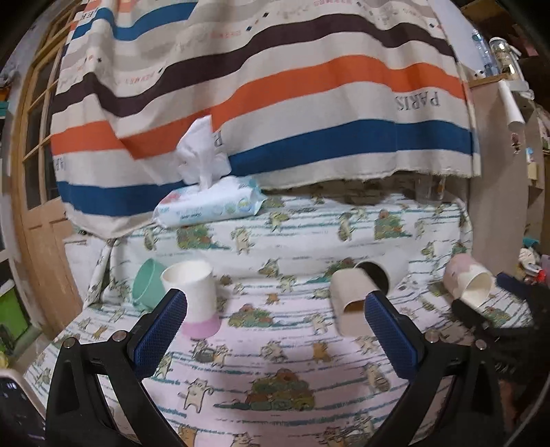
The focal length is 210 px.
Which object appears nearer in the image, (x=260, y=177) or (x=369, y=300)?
(x=369, y=300)

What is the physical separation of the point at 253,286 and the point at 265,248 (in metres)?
0.085

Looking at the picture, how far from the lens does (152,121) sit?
1.104ft

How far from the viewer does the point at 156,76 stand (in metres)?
0.325

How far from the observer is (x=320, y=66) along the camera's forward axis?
1.059 ft

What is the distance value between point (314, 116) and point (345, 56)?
0.149 metres

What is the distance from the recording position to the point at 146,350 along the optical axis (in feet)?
0.202

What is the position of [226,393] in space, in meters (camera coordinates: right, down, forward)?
(-0.056, 0.190, 0.186)

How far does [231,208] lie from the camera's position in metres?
0.372

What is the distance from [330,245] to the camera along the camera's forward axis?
0.391 m

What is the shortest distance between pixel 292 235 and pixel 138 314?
346 mm

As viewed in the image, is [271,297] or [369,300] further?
[271,297]

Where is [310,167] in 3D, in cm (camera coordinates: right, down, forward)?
(7.6, -12.7, 41.9)

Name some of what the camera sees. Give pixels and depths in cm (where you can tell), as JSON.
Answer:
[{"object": "pink-and-white cup", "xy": [469, 284]}, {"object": "mint green cup", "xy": [147, 284]}, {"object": "wooden door", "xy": [37, 224]}, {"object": "beige cup", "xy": [351, 309], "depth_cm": 31.0}]

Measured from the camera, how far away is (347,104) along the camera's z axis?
32.7 centimetres

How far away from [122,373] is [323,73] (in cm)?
47.8

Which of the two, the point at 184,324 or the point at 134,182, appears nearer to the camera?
the point at 184,324

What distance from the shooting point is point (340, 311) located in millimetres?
266
